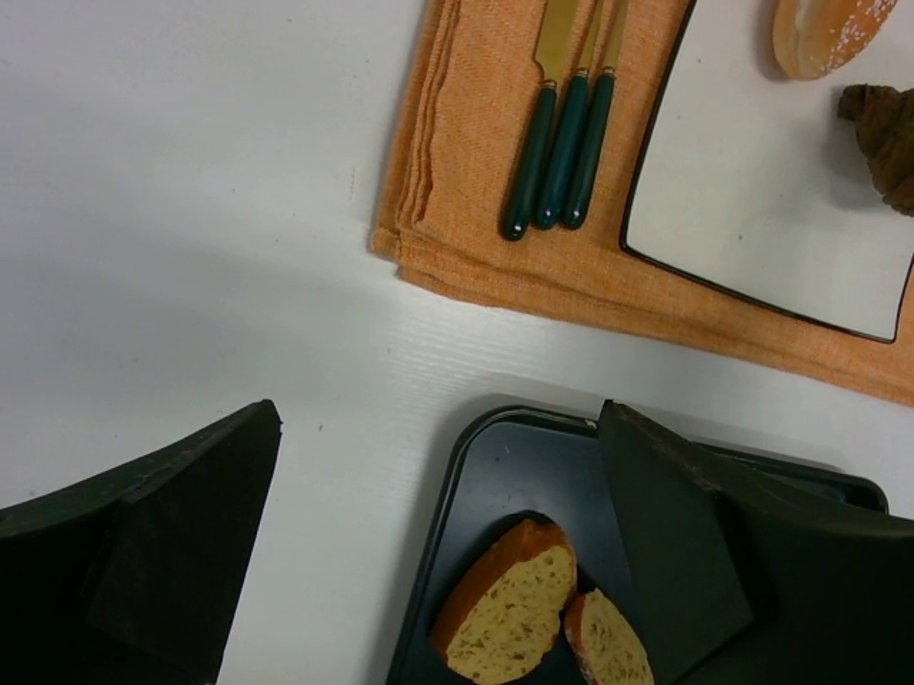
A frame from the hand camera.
Prompt: tcp to the white plate seen at (753, 200) along the approach axis, how far
Reply in plain English.
Response: Along the tool axis, the white plate seen at (753, 200) sits beyond the tool tip by 19.6 centimetres.

Prompt: How far are the fingers' ends from the black tray seen at (521, 460)? Reply in plain English.
Response: The distance separating the black tray seen at (521, 460) from the fingertips is 20.8 centimetres.

Prompt: Must the jaws be moved left so they line up with the white plate seen at (753, 200)?
Response: Nope.

